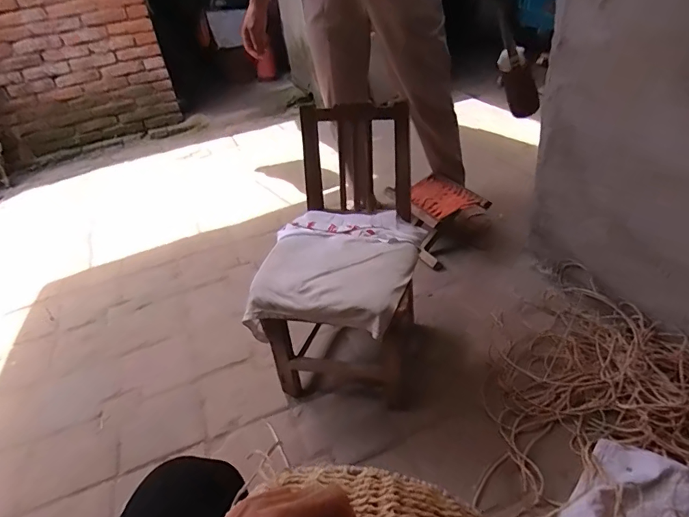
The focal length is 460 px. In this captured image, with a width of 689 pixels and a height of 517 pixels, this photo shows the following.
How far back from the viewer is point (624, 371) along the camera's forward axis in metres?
1.052

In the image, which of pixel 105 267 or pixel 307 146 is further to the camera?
pixel 105 267

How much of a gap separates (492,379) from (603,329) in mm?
335

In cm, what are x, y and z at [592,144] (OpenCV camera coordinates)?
(58.6, -26.9, 108.1)

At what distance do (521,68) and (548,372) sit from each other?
86.9cm

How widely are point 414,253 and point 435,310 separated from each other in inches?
15.83

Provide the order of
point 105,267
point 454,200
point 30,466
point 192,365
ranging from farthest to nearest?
point 105,267 > point 454,200 > point 192,365 > point 30,466

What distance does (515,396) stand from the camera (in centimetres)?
106.1

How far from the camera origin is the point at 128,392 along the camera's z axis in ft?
4.096

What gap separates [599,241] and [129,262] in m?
1.613

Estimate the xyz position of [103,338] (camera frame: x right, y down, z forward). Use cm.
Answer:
(-75.5, 25.2, 143.2)

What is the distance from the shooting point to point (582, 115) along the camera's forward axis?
42.78 inches

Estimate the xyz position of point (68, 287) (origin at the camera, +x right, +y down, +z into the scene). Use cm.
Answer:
(-101.1, 10.6, 167.4)

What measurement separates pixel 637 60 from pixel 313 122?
679mm

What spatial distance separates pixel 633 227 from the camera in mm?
1056

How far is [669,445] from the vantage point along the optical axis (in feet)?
3.009

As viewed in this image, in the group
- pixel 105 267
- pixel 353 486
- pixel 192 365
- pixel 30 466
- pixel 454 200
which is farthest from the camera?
pixel 105 267

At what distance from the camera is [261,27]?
137.3 centimetres

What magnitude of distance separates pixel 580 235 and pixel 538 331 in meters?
0.276

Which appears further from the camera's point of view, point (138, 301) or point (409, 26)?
point (138, 301)

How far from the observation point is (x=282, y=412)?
3.658 ft

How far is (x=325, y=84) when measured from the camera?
1.443m
